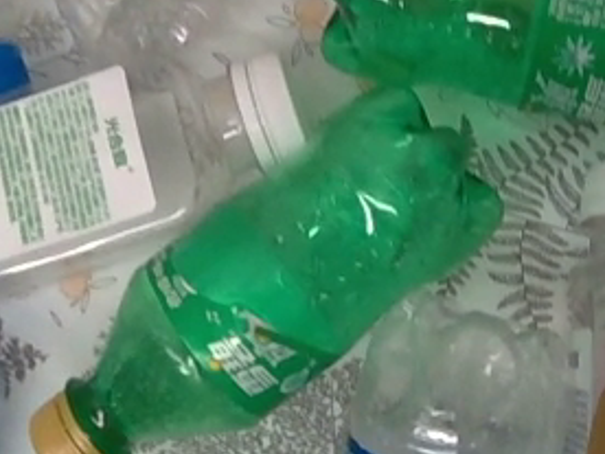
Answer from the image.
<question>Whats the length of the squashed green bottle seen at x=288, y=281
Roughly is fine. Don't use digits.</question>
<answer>fourteen centimetres</answer>
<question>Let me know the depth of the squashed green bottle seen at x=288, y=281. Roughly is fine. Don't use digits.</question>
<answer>twenty-five centimetres</answer>
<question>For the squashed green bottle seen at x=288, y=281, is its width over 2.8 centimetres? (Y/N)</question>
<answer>Y</answer>
